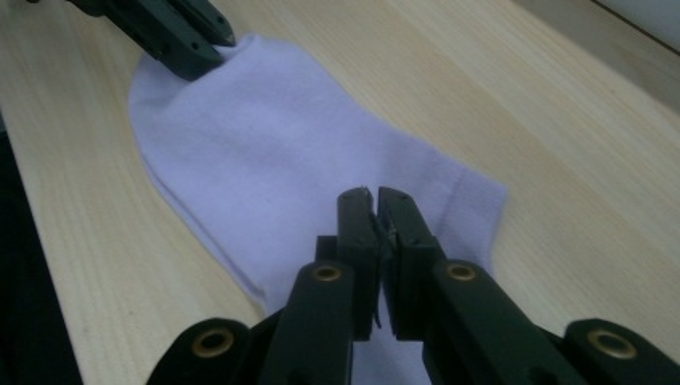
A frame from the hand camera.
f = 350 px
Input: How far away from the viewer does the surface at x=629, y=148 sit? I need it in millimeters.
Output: 143
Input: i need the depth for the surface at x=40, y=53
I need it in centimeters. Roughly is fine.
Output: 18
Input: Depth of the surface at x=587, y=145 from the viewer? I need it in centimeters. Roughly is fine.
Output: 14
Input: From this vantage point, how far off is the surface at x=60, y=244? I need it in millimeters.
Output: 135
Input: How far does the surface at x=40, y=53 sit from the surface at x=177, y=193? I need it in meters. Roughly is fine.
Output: 0.12
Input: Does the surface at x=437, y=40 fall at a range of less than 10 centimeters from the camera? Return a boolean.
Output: False
